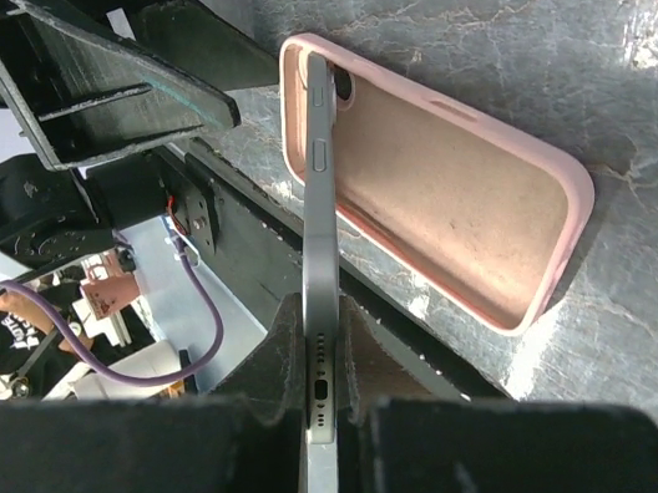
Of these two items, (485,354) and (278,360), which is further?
(485,354)

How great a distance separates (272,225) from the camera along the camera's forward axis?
0.34 m

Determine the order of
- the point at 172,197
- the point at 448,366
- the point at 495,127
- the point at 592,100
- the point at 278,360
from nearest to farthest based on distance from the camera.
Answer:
the point at 278,360 → the point at 592,100 → the point at 495,127 → the point at 448,366 → the point at 172,197

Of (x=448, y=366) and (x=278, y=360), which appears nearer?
(x=278, y=360)

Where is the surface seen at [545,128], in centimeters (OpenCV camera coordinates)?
(6.7, -3.6, 14.9)

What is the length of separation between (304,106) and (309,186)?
12.7 cm

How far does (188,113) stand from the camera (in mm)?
199

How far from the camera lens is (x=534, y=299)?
0.549 ft

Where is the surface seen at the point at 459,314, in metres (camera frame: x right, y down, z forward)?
(0.058, 0.030, 0.217)

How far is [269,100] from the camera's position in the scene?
0.27 metres

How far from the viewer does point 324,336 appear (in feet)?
0.34

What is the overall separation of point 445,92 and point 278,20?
0.345 ft

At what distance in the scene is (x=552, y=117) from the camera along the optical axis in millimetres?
145

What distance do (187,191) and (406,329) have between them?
9.60 inches

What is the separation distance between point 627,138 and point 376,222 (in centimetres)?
11.7

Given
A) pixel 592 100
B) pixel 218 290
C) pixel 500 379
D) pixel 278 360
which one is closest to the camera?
pixel 278 360

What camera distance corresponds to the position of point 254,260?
37.6cm

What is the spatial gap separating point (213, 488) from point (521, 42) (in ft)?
0.49

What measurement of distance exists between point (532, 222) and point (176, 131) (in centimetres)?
14.6

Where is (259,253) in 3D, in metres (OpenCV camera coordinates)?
(-0.052, 0.005, 0.365)

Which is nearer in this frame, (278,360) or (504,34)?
(278,360)

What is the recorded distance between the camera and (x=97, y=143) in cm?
21.4

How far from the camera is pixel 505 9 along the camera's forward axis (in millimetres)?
143
